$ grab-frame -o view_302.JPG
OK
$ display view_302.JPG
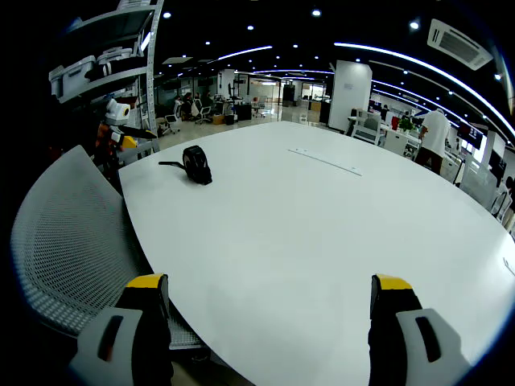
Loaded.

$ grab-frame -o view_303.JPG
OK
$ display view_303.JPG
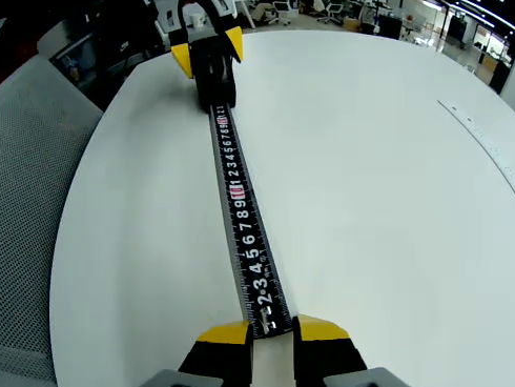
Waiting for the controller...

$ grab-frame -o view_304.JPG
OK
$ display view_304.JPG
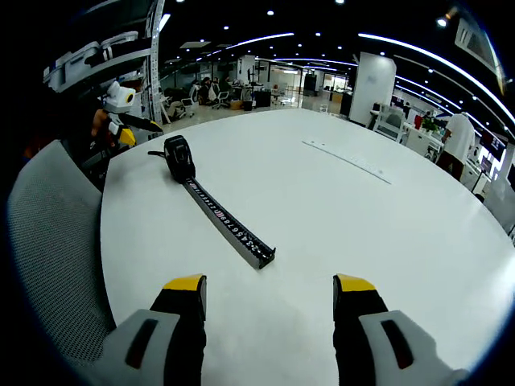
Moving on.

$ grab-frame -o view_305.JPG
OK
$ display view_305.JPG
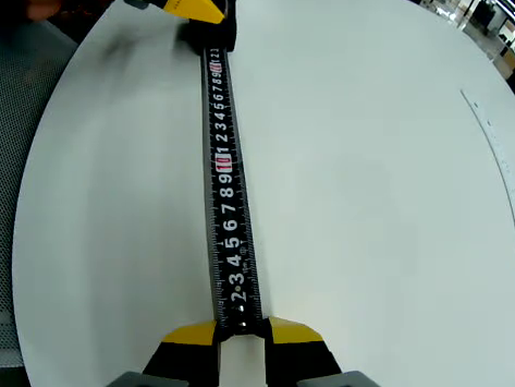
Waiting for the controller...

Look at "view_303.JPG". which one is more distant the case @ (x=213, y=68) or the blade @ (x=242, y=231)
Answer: The case
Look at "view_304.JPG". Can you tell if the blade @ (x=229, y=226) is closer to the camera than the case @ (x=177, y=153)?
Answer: Yes
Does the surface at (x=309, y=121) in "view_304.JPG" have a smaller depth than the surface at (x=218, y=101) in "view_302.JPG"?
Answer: Yes
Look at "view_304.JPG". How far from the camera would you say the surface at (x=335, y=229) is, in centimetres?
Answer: 24.4 cm
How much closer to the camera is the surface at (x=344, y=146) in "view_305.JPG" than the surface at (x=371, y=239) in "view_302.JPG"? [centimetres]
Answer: 11.5 cm
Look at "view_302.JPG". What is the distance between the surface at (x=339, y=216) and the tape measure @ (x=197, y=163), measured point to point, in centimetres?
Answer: 35.8 cm
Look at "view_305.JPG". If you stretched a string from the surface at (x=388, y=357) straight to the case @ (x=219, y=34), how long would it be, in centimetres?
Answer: 30.1 cm
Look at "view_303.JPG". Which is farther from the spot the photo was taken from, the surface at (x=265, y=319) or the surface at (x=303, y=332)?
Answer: The surface at (x=265, y=319)
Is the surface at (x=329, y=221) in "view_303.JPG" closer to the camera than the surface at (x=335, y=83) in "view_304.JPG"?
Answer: Yes
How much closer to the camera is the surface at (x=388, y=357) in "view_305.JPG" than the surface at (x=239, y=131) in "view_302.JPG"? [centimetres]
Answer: 79.5 cm
